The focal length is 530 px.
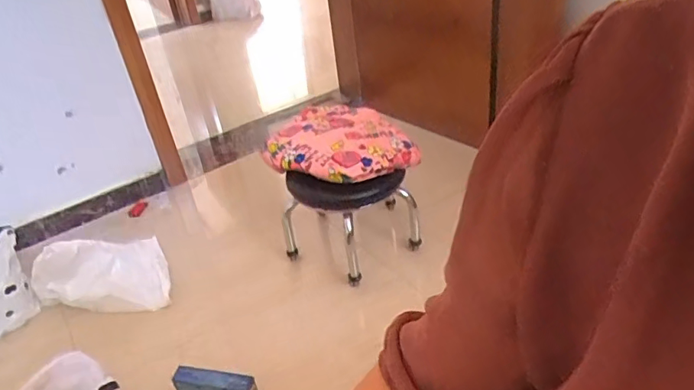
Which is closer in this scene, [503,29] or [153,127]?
[503,29]

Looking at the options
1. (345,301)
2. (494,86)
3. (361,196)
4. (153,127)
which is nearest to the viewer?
(361,196)

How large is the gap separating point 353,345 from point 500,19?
96.4cm

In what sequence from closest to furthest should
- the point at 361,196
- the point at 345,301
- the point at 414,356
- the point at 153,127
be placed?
1. the point at 414,356
2. the point at 361,196
3. the point at 345,301
4. the point at 153,127

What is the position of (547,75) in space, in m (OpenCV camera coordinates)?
(0.091, -0.054, 0.237)

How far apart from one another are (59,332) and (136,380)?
48.4cm

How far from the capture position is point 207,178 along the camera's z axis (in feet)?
6.846

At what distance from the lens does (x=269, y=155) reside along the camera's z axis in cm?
139.9

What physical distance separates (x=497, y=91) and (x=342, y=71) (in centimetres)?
54.5

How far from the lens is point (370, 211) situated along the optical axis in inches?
59.75

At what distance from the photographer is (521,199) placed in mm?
250

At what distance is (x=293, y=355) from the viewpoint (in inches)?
53.06

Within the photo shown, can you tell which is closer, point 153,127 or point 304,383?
point 304,383

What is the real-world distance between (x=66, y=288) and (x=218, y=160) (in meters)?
1.005

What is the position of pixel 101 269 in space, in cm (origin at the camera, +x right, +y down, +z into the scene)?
(-67.8, 20.6, 145.1)

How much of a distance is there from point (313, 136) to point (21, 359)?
108.7 cm

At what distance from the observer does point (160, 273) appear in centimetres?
152.3

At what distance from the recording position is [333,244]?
147.6 cm

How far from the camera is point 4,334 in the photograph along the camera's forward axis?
144.6 cm

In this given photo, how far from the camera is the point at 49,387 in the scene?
3.603 feet

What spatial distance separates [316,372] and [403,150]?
23.72 inches

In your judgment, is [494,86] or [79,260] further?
[494,86]

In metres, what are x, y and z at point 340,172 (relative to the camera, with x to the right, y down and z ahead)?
(-0.015, -0.052, 1.223)
